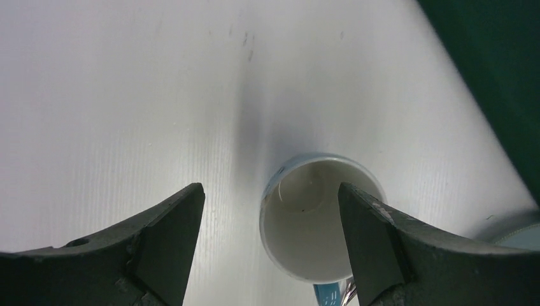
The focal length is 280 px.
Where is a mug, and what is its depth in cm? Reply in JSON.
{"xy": [302, 237], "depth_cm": 23.2}
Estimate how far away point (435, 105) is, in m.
0.271
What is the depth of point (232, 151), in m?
0.265
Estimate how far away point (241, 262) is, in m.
0.275
